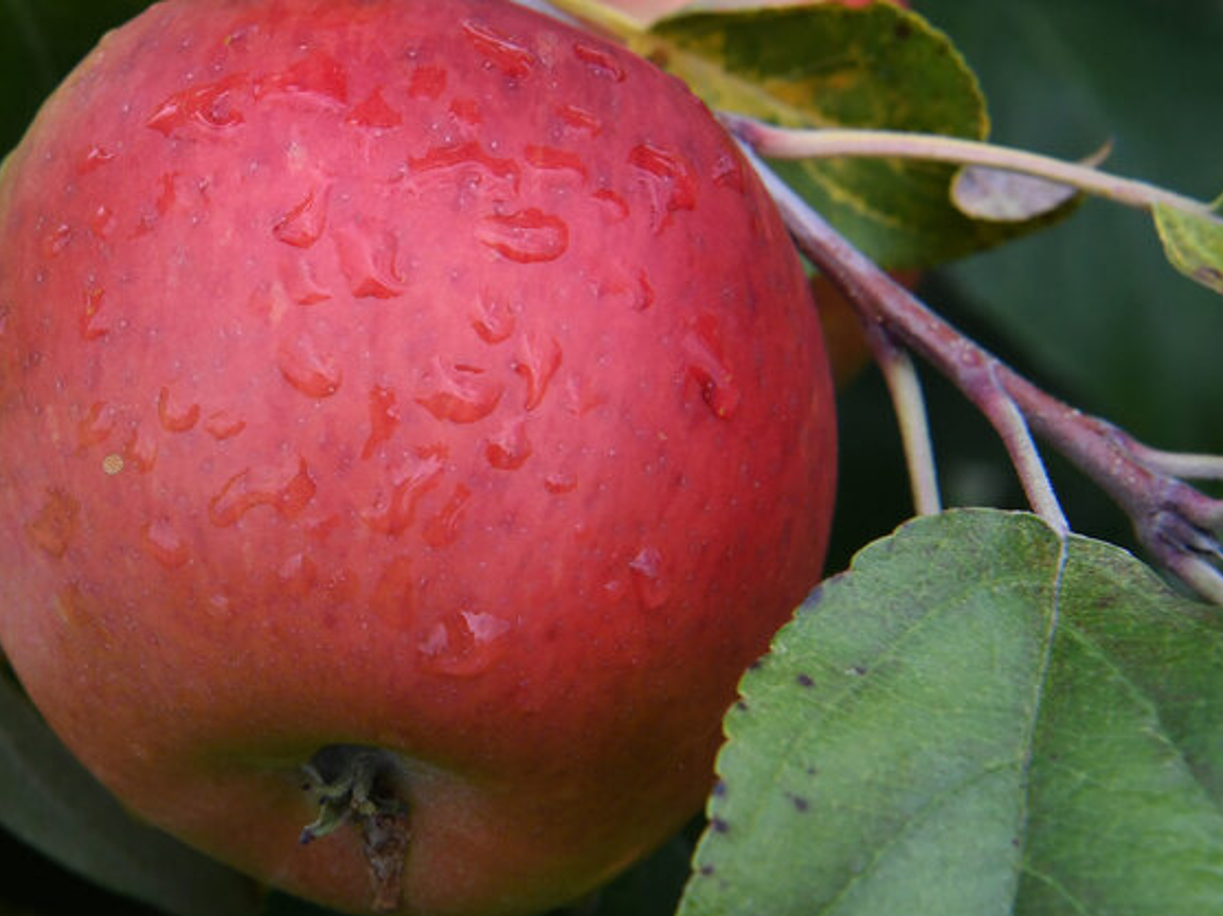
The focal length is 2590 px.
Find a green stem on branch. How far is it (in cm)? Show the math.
Location: (947, 152)
Edges: (719, 117), (1206, 209)
Size in the image = √((1206 - 719)² + (209 - 117)²) = 496 px
Real size ≈ 4.3 cm
Depth = focal length × real size / size in the image = 2590 × 4.3 / 496 = 22.5 cm
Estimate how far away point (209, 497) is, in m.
0.185
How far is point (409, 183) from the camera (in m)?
0.189
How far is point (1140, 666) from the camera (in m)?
0.191
